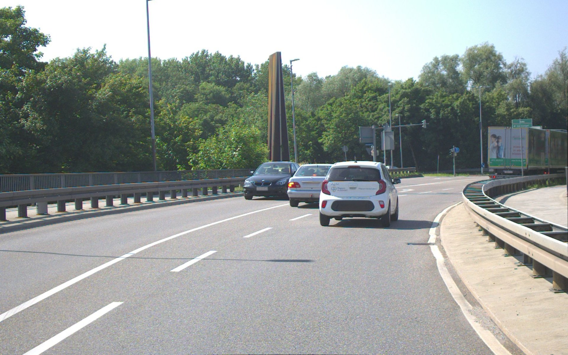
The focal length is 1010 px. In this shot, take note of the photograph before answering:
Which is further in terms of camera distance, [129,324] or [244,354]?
[129,324]

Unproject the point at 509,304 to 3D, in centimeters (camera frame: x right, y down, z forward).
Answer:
(232, 133, 1034)

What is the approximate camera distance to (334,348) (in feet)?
28.0

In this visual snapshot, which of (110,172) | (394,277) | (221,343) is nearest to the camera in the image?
(221,343)

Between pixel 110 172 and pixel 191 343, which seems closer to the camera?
pixel 191 343

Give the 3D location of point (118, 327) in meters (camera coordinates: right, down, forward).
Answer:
(-1.52, 1.42, 9.41)

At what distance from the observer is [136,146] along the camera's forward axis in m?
44.1

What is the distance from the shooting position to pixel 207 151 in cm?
5754

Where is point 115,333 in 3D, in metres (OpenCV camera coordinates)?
(-1.49, 1.42, 9.09)

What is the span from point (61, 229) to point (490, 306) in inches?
541

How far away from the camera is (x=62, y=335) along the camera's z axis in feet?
29.6

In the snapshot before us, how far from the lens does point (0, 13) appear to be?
46420 mm

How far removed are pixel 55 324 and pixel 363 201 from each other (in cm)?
1325

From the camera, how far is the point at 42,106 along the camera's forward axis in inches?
1671

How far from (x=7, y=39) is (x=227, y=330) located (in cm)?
3811

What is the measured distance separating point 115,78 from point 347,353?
4144cm

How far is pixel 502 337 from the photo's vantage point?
8863 millimetres

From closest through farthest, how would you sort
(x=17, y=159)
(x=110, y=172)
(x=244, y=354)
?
(x=244, y=354), (x=17, y=159), (x=110, y=172)

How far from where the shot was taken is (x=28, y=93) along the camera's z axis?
43.3 metres

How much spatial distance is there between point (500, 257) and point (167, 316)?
20.7ft

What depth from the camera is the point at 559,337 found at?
27.5 feet

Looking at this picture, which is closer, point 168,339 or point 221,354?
point 221,354

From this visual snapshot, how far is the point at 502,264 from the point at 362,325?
4.85m
